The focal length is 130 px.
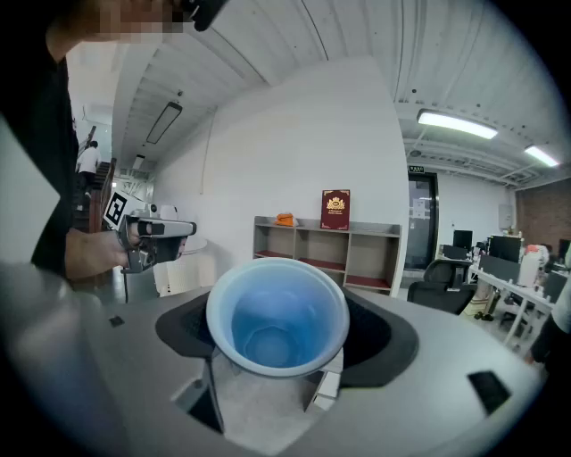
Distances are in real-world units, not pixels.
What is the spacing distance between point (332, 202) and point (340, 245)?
0.904 ft

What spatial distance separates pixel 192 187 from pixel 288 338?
82.45 inches

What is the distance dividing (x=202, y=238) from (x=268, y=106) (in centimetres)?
159.8

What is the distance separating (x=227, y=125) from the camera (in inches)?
52.25

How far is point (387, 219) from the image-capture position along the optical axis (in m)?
0.672

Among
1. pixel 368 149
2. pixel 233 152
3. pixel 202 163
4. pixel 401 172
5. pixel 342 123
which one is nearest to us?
pixel 401 172

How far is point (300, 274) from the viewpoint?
0.301 ft

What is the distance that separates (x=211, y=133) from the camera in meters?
1.465

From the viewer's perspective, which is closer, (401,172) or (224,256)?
(401,172)

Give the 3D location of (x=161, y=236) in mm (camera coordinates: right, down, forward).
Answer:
(-219, 20, 188)

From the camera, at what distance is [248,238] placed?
44.63 inches

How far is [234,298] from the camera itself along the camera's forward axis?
76mm

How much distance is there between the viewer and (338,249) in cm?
80.4

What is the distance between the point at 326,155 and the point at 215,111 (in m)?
1.887

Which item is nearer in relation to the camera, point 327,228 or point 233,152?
point 327,228

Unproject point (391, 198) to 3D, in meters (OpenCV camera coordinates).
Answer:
(0.626, -0.154, 0.660)

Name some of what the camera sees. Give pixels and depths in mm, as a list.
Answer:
- shelf [326, 245]: 843 mm
- cup [277, 314]: 100 mm
- red book [335, 210]: 721 mm

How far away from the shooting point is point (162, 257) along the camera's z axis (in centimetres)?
22.5
